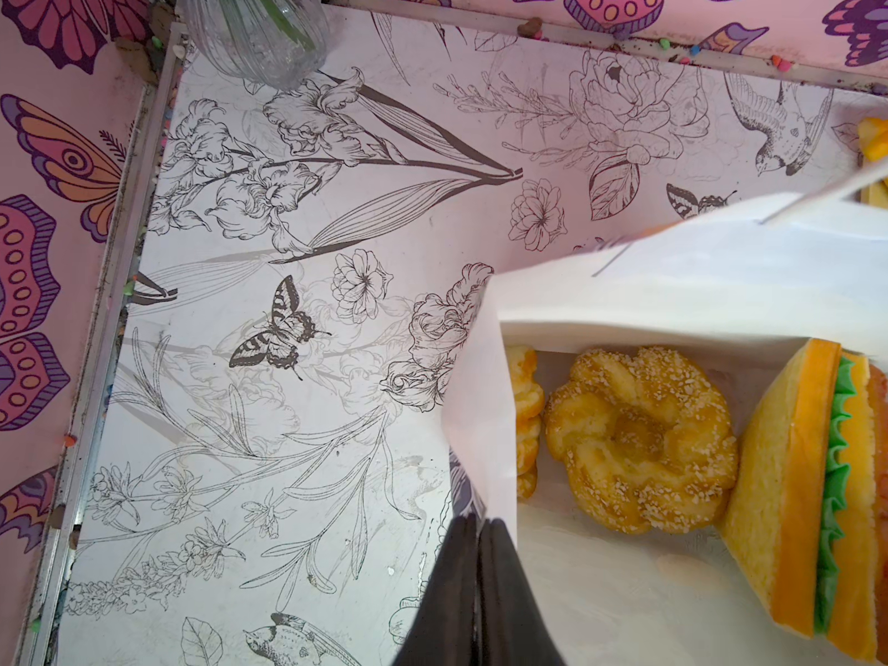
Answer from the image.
Find: distance between gripper tips and the layered sandwich at (x=818, y=508).
18.3 centimeters
